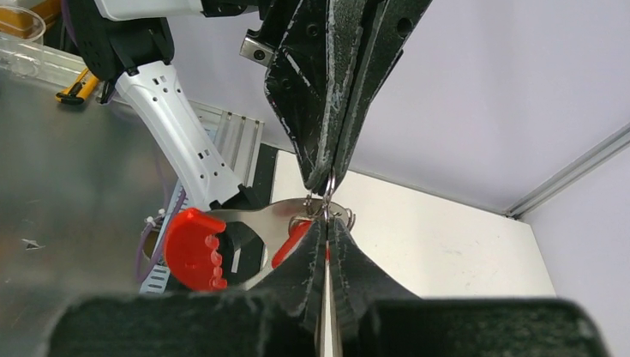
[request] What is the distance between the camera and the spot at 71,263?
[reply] The spot at 71,263 sits about 0.510 m away.
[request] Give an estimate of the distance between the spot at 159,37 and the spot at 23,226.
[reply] That's roughly 0.320 m.
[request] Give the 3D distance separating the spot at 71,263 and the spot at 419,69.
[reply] Looks like 0.637 m.
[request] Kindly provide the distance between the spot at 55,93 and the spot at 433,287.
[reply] The distance is about 0.771 m.
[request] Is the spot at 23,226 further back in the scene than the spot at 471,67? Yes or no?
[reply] no
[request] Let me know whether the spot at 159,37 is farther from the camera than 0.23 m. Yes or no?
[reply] yes
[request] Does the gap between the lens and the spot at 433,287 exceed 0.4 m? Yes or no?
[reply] yes
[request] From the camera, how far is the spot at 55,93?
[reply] Approximately 0.653 m.
